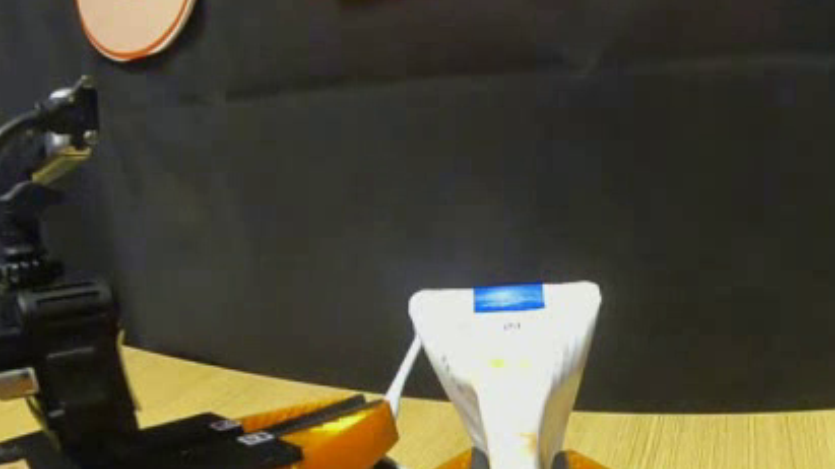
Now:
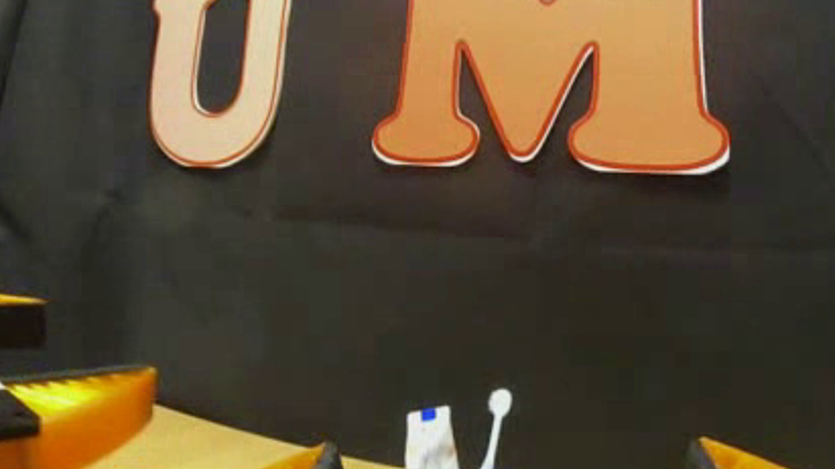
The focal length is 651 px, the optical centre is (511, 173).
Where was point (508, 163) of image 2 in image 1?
out of view
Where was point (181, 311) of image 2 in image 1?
[157, 242]
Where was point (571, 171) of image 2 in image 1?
out of view
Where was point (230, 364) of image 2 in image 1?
[223, 300]
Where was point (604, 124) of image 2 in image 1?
out of view
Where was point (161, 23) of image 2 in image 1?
out of view
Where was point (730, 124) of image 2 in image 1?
out of view
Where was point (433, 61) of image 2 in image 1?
out of view
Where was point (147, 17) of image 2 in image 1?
out of view
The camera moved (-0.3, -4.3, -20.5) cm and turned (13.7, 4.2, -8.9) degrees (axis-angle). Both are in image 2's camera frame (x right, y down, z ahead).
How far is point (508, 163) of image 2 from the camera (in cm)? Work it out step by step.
Match in image 1: out of view, so can't triangulate
Depth ≈ 61.9 cm
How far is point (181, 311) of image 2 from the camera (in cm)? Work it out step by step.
Match in image 1: (157, 242)
Lens distortion: too large to triangulate
Depth ≈ 74.1 cm
